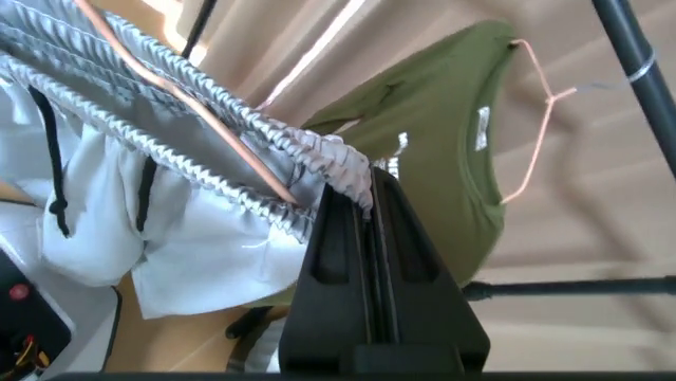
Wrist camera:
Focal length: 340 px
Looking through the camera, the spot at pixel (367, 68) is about 730 mm away.
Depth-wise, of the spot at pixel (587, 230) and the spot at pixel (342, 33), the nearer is the spot at pixel (587, 230).
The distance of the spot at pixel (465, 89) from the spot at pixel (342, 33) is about 332 mm.
